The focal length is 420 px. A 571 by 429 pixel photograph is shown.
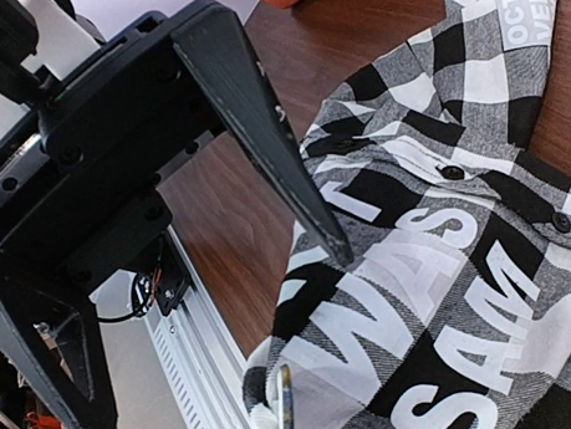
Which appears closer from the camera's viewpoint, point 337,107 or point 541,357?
point 541,357

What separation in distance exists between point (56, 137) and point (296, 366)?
101 mm

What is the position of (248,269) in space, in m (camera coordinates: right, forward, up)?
(-0.039, 0.443, -0.058)

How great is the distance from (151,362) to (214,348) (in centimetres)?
15.2

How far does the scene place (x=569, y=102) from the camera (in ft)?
0.790

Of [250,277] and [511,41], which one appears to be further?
[250,277]

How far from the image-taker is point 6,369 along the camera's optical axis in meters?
2.762

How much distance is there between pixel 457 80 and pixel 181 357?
1.385ft

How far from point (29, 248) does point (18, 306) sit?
3.7cm

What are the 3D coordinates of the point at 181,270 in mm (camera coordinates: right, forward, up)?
(-134, 528, -71)

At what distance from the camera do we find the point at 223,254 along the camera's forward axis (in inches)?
19.08

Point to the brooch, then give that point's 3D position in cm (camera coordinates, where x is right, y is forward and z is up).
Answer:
(284, 402), at (0.0, 9.7, -4.6)

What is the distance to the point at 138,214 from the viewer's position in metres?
0.155

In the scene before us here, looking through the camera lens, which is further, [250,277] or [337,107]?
[250,277]

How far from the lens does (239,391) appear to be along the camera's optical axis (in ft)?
1.283

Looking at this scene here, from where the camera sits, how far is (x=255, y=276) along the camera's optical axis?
1.416 ft

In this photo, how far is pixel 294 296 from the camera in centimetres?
13.9

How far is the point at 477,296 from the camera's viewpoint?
15.9 cm
